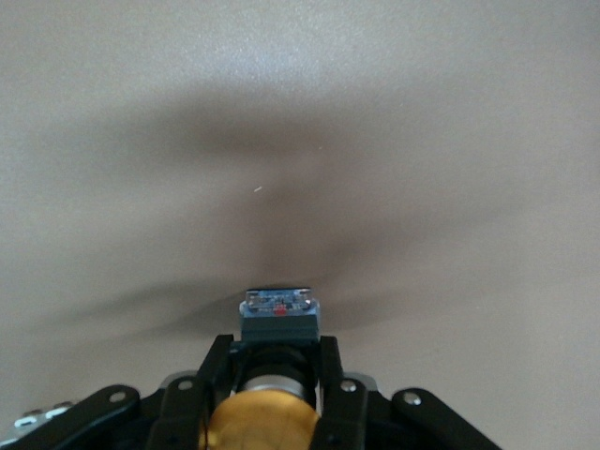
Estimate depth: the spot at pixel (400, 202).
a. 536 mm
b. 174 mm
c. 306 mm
b
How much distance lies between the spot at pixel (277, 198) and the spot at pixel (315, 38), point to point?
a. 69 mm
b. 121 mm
a
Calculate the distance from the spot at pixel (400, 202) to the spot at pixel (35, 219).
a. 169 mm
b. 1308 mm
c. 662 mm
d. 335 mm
a
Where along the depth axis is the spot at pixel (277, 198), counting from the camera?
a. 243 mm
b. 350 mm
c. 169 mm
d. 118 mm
c
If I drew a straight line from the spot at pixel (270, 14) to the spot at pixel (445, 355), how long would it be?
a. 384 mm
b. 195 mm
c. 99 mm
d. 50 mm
b
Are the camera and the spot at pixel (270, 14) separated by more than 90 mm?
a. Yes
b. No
a
